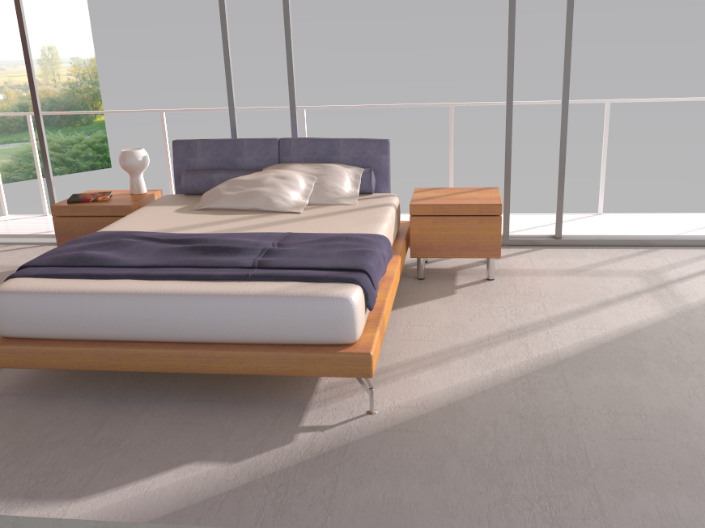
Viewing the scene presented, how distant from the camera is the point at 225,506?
271 cm

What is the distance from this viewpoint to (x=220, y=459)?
3.02 metres

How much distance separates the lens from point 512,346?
13.0 feet

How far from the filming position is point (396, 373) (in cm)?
372

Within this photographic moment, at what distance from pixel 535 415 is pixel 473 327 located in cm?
107

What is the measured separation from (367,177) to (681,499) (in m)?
3.19

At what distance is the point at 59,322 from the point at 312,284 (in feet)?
4.03

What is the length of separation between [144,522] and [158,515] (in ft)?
0.19

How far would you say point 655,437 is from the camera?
3.02 meters

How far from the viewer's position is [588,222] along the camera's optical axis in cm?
616

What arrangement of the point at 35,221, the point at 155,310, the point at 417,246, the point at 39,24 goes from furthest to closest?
the point at 39,24 > the point at 35,221 > the point at 417,246 > the point at 155,310

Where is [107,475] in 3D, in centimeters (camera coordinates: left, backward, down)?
(100, -295, 86)

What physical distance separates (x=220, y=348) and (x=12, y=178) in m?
22.1

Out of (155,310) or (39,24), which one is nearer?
(155,310)

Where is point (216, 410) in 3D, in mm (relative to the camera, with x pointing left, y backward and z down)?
(647, -3427, 698)

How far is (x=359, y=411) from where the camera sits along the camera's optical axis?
11.0ft

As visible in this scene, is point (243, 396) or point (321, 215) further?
point (321, 215)

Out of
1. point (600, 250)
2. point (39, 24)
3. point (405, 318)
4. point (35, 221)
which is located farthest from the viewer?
point (39, 24)

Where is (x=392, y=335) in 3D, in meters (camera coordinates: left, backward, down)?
(-0.23, -4.20, 0.42)

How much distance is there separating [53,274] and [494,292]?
2731mm

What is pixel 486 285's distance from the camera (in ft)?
16.2

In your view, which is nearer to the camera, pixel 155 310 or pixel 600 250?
pixel 155 310

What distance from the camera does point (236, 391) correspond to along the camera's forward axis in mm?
3601
